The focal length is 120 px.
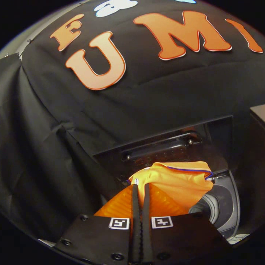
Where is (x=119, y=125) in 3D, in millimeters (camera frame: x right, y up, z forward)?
(-75, 47, 674)

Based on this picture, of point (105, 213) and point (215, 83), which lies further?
point (215, 83)

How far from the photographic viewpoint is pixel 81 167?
73.8cm

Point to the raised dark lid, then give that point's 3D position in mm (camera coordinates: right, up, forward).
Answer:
[167,147], at (83, -41, 275)

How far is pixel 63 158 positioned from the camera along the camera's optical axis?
25.36 inches

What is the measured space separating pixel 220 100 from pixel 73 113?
0.828 metres

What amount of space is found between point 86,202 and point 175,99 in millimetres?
906

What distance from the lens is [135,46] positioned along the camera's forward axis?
0.371m

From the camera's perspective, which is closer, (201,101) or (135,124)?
(201,101)

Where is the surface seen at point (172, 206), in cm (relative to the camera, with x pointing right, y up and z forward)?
(3.6, -7.9, 8.5)

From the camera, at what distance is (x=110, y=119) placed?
662 millimetres

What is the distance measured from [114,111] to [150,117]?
197 mm

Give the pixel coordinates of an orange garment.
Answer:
(181, 180)

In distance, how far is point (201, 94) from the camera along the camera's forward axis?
44.8 centimetres

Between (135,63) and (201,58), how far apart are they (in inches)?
11.43

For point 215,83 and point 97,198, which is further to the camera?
point 97,198

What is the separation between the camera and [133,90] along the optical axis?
523 millimetres

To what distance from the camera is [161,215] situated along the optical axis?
0.072 metres

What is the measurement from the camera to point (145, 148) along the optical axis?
0.302 meters
